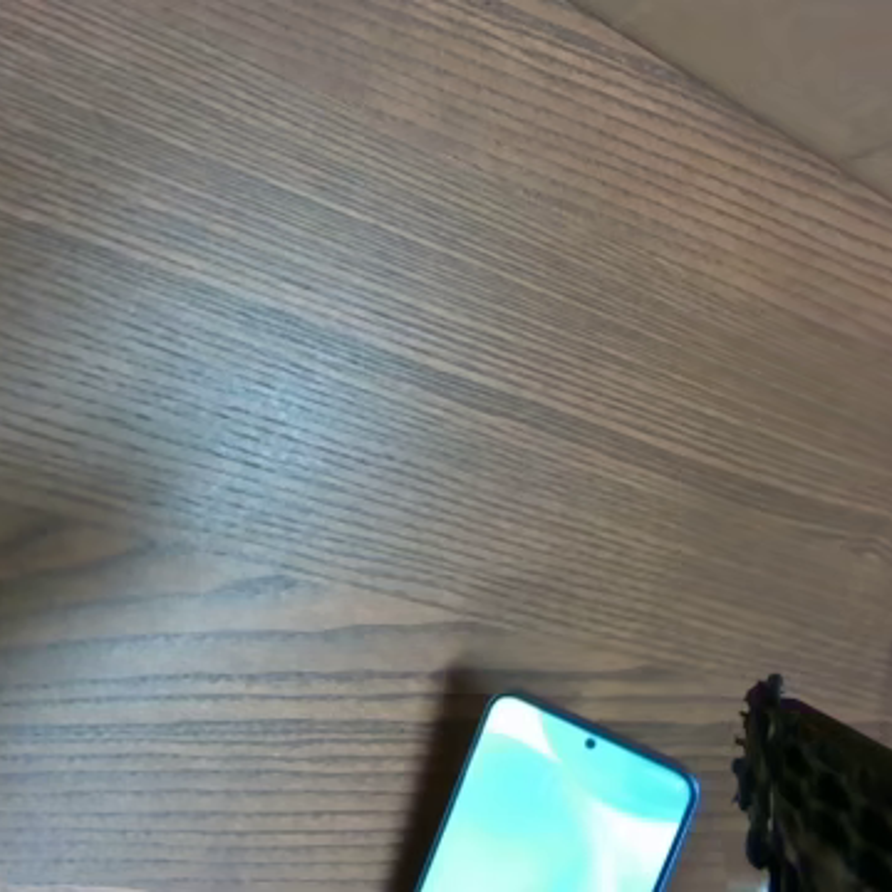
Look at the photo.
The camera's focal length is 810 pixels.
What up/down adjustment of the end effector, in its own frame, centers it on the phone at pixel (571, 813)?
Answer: It's 8.2 inches down.
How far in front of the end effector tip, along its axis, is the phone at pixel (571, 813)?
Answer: 6.2 inches in the pointing direction.
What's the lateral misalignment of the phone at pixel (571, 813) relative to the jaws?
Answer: Should be 3.3 inches to the right.
